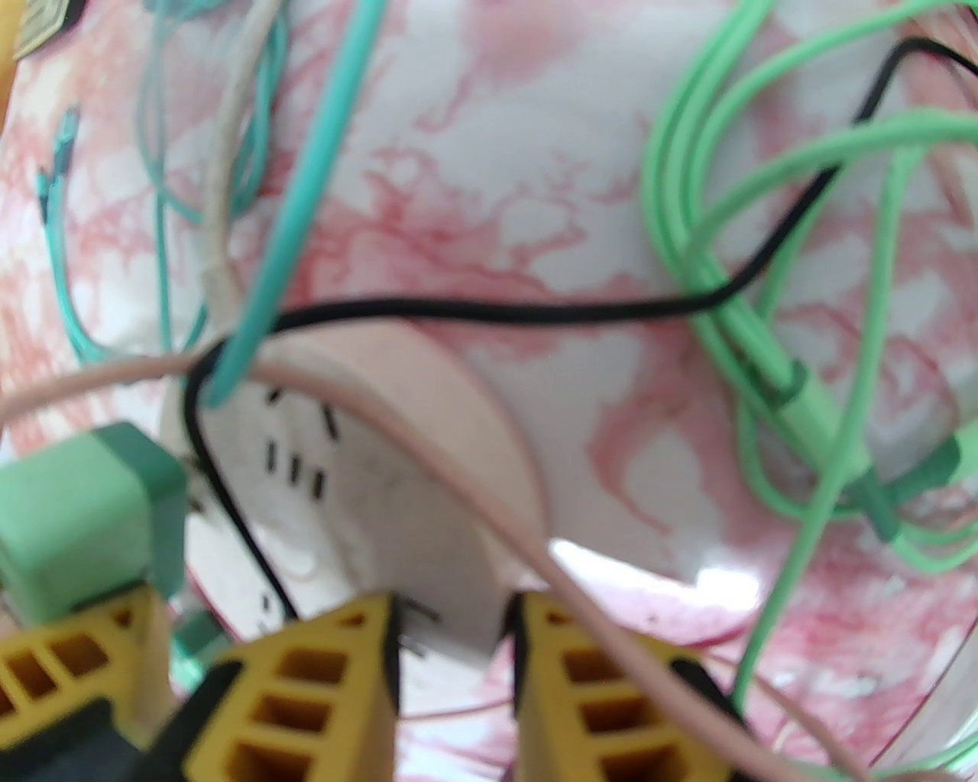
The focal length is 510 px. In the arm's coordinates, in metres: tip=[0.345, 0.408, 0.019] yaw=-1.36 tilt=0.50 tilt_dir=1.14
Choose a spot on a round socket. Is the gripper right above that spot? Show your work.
Round socket: pixel (382, 509)
Where the gripper would land: (470, 624)
Error right in the image ~ -0.014 m
Error up in the image ~ 0.025 m
Image right, in the arm's axes = (cos(yaw), sin(yaw)) = (cos(-1.36), sin(-1.36)) = (0.209, -0.978)
Image up, in the arm's axes = (-sin(yaw), cos(yaw)) = (0.978, 0.209)
Move = error right * image right + error up * image up = -0.014 * (0.209, -0.978) + 0.025 * (0.978, 0.209) = (0.022, 0.019) m
Target = tip + move = (0.345, 0.408) + (0.022, 0.019) = (0.367, 0.427) m
Distance to move = sqrt(0.022**2 + 0.019**2) = 0.029 m
Lined up (within 0.02 m)? 0.029 >= 0.02, so no
